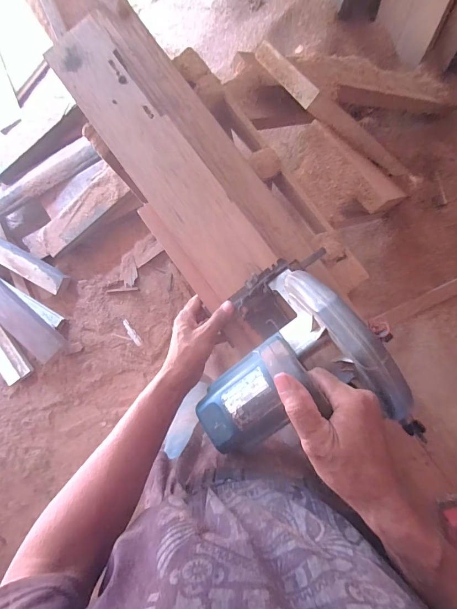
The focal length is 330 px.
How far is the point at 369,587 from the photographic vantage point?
0.220 meters

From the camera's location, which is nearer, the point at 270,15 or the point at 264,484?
the point at 264,484

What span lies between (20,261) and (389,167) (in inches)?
49.06

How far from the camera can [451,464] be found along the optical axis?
1.652 ft

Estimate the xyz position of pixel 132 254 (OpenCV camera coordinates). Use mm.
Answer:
(-366, -192, 1240)

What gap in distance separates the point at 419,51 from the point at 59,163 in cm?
118.9

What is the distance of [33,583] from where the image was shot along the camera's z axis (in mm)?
261

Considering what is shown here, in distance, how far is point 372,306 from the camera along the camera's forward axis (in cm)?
107.9

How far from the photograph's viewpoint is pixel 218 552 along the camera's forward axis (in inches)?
8.97

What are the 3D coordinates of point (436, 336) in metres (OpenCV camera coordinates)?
(0.656, 0.100, 1.027)

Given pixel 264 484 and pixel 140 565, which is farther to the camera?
pixel 264 484

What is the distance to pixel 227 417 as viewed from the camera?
376mm

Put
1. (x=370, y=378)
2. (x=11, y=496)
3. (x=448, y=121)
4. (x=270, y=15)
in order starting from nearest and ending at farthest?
(x=370, y=378)
(x=448, y=121)
(x=270, y=15)
(x=11, y=496)

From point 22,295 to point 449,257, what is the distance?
4.929 ft

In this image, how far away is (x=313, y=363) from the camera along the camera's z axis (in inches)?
14.53

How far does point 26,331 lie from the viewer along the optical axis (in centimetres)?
117.1

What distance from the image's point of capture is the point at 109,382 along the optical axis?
126.5 cm

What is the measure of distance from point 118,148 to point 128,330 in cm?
87.1

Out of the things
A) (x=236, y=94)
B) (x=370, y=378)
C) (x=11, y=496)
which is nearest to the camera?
(x=370, y=378)

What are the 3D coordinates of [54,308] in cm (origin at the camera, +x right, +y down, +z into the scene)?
(-68.0, 1.4, 127.5)

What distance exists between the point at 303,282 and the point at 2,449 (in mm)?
1445

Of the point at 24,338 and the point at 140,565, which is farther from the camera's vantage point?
the point at 24,338

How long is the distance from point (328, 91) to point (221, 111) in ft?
0.665
